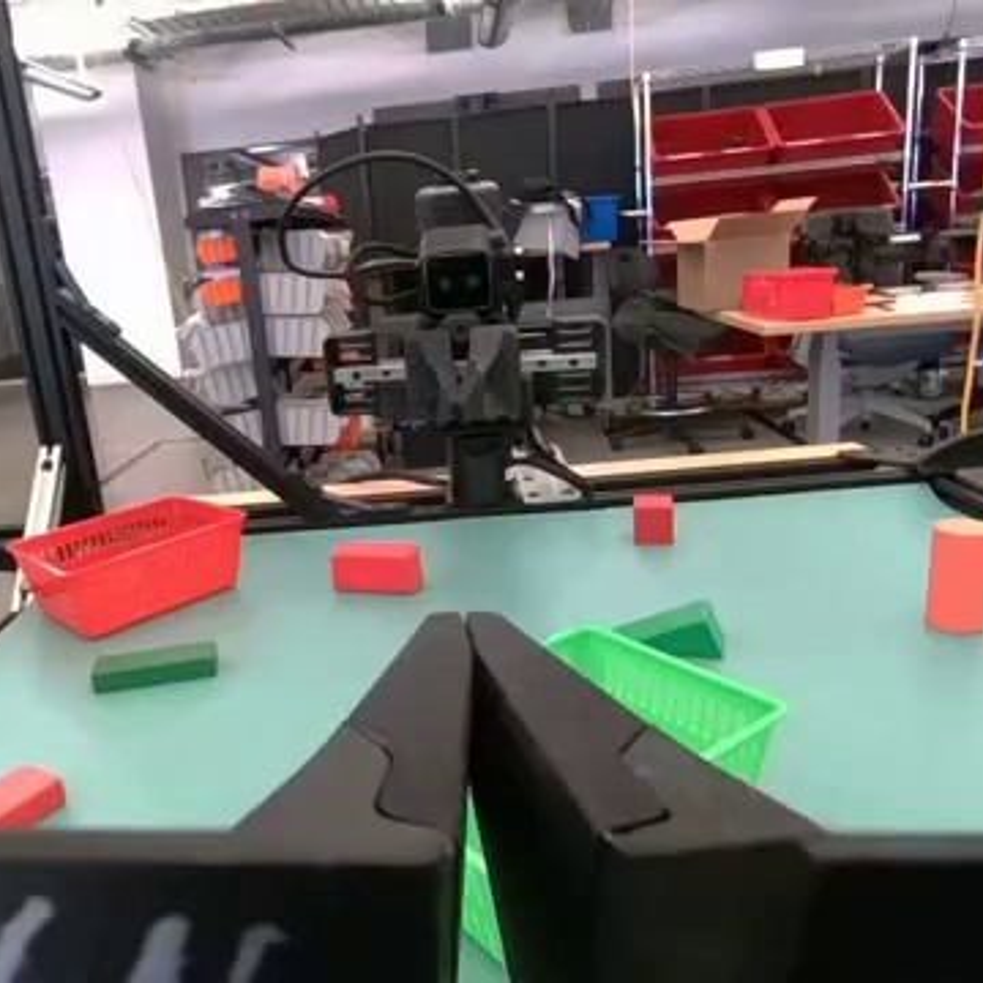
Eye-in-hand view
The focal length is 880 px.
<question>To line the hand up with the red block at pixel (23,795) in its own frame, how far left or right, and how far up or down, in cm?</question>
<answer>To line the gripper up with the red block at pixel (23,795) in its own frame, it should move 17.7 cm to the left and 22.2 cm down.</answer>
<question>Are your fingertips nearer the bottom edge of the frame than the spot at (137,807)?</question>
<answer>No.</answer>
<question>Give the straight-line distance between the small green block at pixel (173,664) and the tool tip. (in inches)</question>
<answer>approx 17.7 in</answer>
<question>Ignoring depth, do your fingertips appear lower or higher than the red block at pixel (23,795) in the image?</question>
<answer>In the image, the fingertips appear higher than the red block at pixel (23,795).</answer>
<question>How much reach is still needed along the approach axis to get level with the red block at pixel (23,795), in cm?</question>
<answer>About 24.1 cm.</answer>
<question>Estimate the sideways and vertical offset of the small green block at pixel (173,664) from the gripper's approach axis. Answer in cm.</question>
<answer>It's 13.3 cm to the left and 22.6 cm down.</answer>
